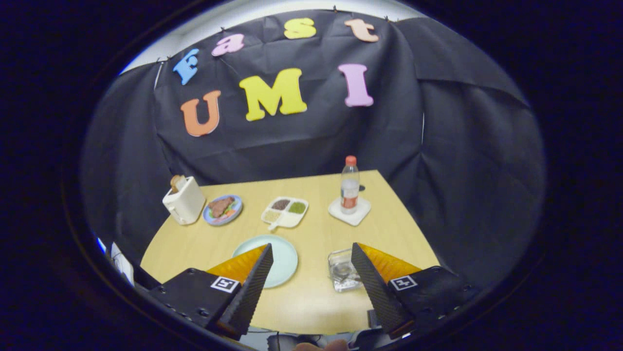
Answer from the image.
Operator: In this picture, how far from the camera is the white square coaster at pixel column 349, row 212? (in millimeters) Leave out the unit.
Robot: 531
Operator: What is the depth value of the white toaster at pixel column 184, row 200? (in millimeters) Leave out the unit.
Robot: 472
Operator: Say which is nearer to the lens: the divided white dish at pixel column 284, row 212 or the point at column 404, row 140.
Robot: divided white dish at pixel column 284, row 212
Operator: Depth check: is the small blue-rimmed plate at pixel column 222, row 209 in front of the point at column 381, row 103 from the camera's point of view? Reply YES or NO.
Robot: YES
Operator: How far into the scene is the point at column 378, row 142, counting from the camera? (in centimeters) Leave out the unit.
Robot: 87.2
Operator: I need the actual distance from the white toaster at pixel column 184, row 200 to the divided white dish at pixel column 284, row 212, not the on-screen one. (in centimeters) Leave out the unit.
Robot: 44.5
